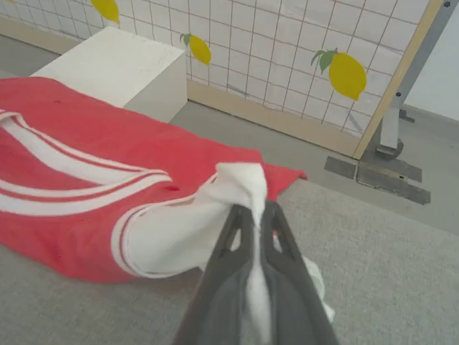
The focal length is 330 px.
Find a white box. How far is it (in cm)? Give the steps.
Location: (117, 67)
Endpoints: (68, 51), (185, 89)
Apparent size = √((185 - 68)² + (89 - 51)²) = 123 px
Real size ≈ 27.5 cm
Depth = focal length × real size / apparent size = 330 × 27.5 / 123 = 73.8 cm
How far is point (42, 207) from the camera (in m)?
0.207
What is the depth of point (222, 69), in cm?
77.5
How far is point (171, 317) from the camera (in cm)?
18.4
